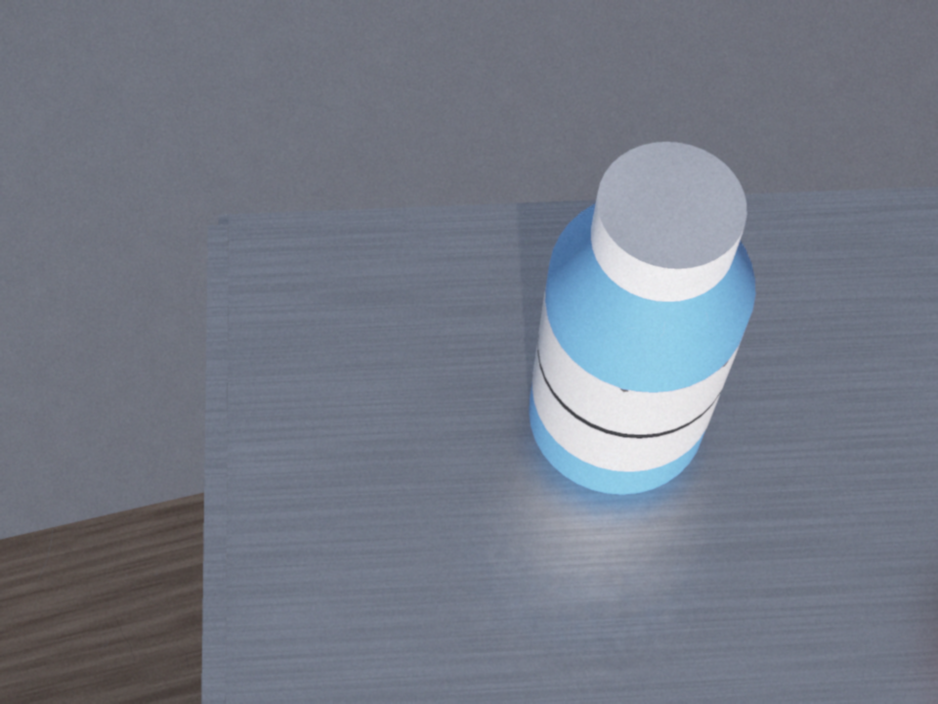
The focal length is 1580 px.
Depth comparison of the bottle near 642,320 and the surface at 912,374: the farther is the surface at 912,374.
Seen from the camera, the surface at 439,52 lies at a depth of 181.8 cm.
In camera coordinates, the surface at 505,414 has a depth of 40.3 cm.
Subtracting the depth of the surface at 548,507 from that of the surface at 173,474 gives 118.2 cm.
The distance from the surface at 912,374 to the bottle near 642,320 is 11.8 cm.
distance from the surface at 439,52 to the surface at 548,507 is roughly 147.8 cm
The distance from the camera to the surface at 428,212 comes out to 43.0 cm.
The camera sees the surface at 624,527 at a depth of 39.0 cm.
